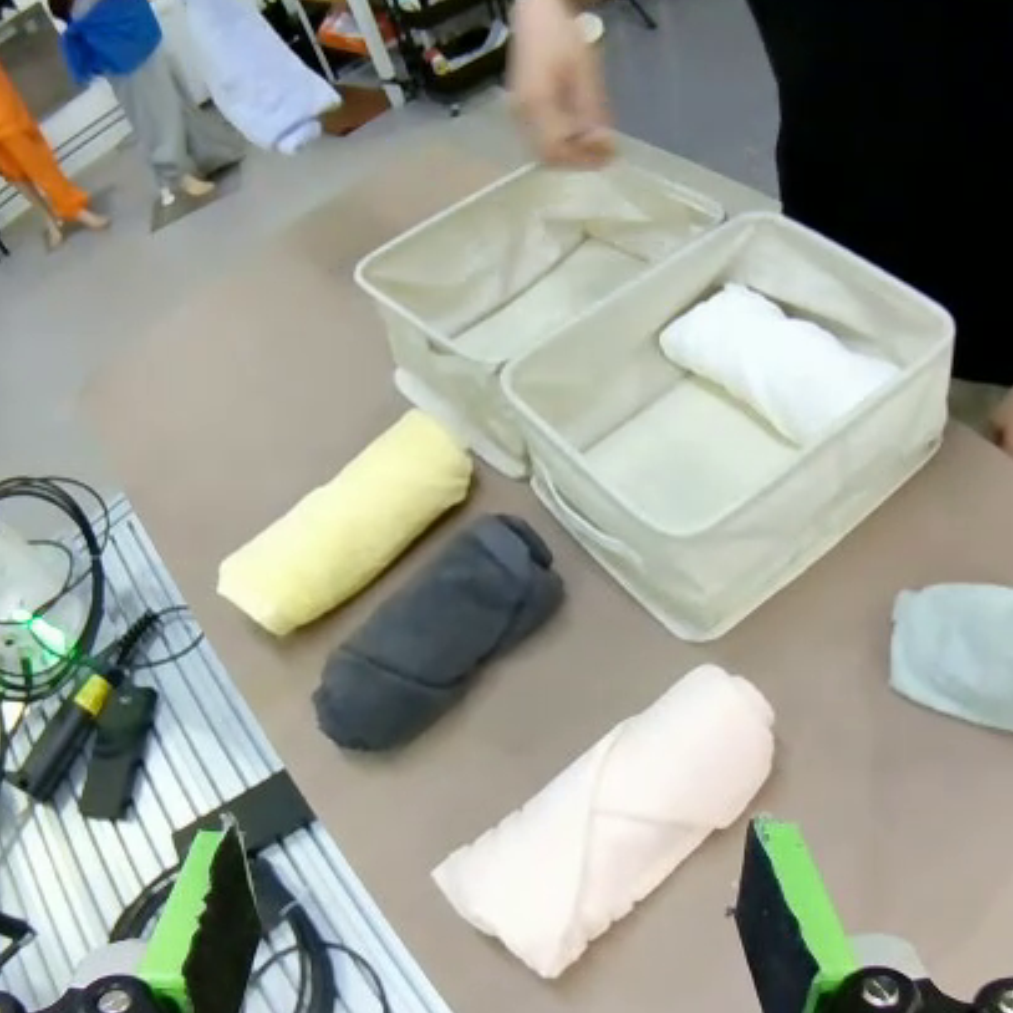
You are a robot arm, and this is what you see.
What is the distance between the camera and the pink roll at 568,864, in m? Around 0.506 m.
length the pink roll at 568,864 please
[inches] close to 8.6 in
